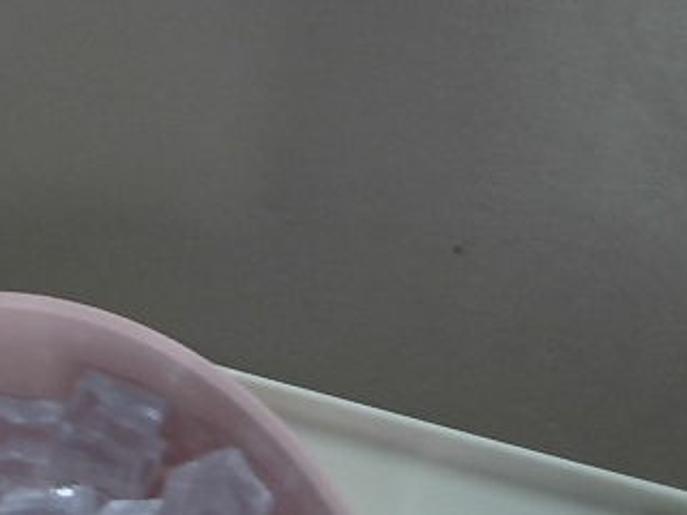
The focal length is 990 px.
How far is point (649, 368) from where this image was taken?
0.31 m

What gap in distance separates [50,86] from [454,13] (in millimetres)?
141

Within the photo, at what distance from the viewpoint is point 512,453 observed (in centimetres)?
30.2

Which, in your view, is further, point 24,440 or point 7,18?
point 7,18

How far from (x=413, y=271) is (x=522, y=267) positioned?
0.03 meters

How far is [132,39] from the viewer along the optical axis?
34.5 centimetres

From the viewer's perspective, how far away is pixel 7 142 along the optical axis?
0.34m

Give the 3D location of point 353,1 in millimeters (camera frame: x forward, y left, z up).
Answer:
(344, -3, 88)

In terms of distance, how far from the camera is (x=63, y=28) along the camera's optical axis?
0.35 metres

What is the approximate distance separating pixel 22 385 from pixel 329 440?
9.8 centimetres

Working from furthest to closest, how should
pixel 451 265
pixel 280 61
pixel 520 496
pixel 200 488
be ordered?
pixel 280 61 > pixel 451 265 > pixel 520 496 > pixel 200 488

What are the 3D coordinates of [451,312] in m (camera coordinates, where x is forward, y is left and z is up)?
(0.316, -0.034, -0.017)

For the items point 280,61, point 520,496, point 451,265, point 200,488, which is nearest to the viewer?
point 200,488

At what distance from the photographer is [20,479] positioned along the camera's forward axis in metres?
0.26

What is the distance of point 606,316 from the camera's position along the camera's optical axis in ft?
1.03

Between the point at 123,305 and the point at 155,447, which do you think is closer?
the point at 155,447

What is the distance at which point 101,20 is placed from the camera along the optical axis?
0.35m

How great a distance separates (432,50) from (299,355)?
0.367 ft

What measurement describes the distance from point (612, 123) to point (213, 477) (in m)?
0.17

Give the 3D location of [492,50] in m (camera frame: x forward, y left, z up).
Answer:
(0.337, -0.049, 0.069)

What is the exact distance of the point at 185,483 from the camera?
0.25 meters

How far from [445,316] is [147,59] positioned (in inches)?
5.36

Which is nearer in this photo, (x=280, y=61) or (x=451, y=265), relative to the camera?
(x=451, y=265)
